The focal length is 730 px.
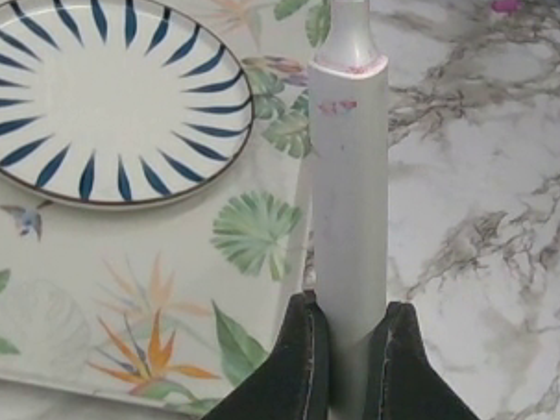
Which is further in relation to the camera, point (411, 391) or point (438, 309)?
point (438, 309)

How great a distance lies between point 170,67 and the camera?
0.57 m

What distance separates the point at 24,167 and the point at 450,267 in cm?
30.3

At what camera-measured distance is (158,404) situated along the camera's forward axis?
1.379 ft

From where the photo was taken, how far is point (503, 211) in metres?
0.59

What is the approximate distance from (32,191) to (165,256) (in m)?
0.09

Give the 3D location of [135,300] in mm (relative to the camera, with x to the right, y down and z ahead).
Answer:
(-87, 56, 465)

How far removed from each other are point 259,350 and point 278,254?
0.243 ft

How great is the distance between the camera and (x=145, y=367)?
442 millimetres

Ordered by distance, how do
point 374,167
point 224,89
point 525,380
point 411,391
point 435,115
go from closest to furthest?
point 411,391 → point 374,167 → point 525,380 → point 224,89 → point 435,115

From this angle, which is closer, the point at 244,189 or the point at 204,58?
the point at 244,189

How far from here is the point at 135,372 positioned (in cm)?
44.0

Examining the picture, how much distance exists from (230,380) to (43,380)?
0.10m

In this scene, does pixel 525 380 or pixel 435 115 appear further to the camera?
pixel 435 115

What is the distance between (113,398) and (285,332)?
1.087ft

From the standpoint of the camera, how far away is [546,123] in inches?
26.48

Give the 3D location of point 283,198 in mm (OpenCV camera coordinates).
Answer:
(4, -8, 536)

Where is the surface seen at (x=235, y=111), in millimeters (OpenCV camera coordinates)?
(-31, -73, 555)

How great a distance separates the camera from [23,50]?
1.788 ft

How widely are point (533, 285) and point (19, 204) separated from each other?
37.3cm

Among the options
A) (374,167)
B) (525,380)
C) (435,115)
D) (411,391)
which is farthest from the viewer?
(435,115)

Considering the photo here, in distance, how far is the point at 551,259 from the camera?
0.57 m

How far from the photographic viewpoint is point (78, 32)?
56.8 centimetres
